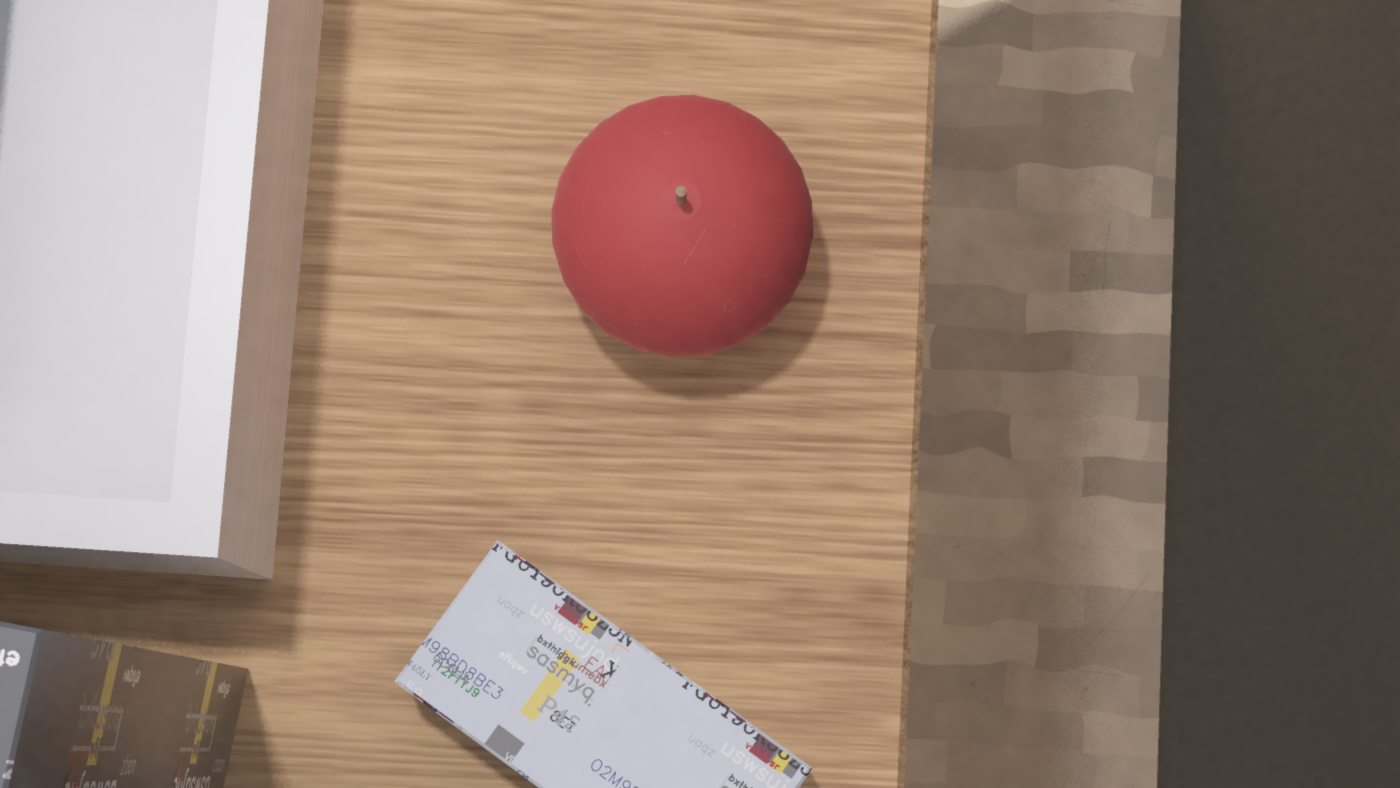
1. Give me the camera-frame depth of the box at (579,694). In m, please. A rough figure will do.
0.62 m
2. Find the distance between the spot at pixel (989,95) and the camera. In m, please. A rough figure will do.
1.55 m
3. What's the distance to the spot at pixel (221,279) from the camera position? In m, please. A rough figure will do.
0.59 m
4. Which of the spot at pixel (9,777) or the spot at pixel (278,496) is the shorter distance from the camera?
The spot at pixel (9,777)
